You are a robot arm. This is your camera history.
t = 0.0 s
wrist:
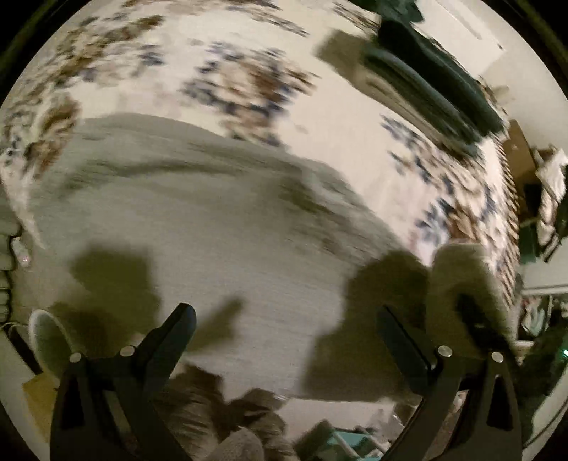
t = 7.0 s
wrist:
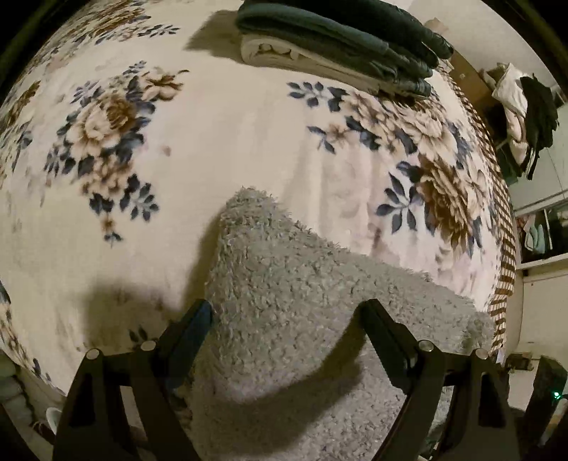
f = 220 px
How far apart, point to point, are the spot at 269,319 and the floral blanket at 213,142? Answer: ~15.7 centimetres
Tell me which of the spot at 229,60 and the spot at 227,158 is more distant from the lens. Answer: the spot at 229,60
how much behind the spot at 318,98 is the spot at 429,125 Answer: ~5.5 centimetres
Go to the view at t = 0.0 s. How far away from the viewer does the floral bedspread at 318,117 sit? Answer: ~25.6 centimetres
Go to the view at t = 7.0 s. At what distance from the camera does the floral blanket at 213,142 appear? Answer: ~17.3 centimetres
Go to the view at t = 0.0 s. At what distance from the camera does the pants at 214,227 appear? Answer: ~20.7 centimetres
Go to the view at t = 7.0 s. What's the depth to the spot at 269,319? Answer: ~10.5 centimetres
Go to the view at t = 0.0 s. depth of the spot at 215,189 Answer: ~21.1 centimetres
